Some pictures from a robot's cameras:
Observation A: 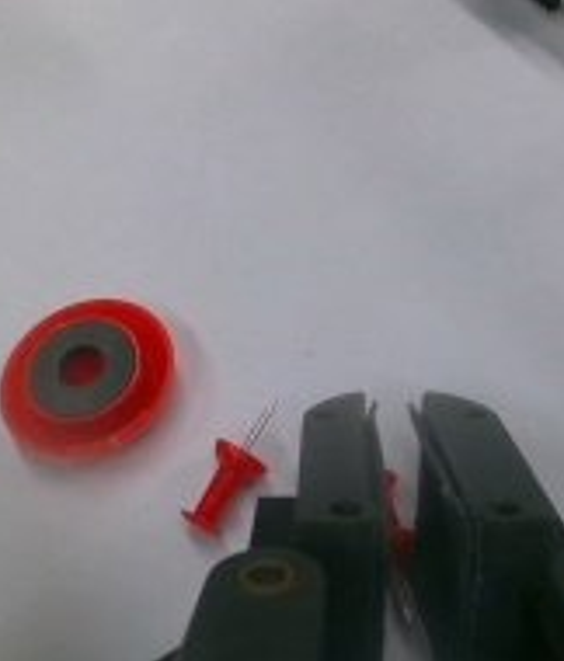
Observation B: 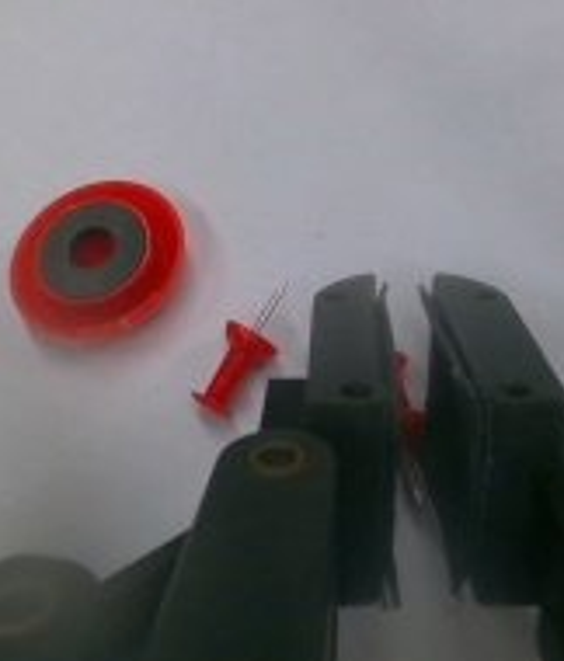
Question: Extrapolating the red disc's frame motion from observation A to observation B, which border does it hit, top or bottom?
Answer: Top

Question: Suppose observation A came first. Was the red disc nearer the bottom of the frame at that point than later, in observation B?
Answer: Yes

